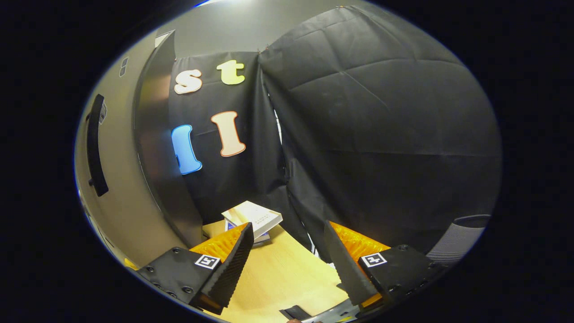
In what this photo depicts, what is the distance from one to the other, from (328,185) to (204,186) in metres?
0.669

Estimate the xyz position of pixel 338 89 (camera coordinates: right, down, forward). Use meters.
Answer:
(0.193, -0.322, 0.450)

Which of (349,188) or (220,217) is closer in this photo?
(349,188)

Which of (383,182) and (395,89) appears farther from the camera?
(383,182)

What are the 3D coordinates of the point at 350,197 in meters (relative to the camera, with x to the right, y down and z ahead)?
(0.294, 0.174, 0.607)

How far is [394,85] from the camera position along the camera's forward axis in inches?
11.23

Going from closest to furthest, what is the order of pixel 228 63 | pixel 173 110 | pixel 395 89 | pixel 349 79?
pixel 395 89
pixel 349 79
pixel 173 110
pixel 228 63

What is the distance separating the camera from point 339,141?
1.792 feet

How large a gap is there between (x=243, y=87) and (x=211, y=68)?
0.994 ft

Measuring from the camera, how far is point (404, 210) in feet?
1.282

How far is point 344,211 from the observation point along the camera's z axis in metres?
0.671

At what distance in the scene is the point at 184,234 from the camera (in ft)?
0.880

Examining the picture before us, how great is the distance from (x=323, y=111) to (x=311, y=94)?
0.109 m

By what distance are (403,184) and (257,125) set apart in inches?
34.14

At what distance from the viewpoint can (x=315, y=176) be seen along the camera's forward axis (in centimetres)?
79.3

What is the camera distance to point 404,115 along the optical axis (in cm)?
30.4

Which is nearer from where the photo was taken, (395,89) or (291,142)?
(395,89)

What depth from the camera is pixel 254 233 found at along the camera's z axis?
44.0 cm

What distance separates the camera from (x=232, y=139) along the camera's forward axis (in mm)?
799

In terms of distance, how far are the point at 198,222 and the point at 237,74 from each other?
1.027 m

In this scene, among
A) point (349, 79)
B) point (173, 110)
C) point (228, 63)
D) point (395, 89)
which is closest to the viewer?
point (395, 89)

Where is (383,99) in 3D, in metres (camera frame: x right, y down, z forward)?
(0.306, -0.238, 0.338)

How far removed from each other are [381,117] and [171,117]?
95.3 cm
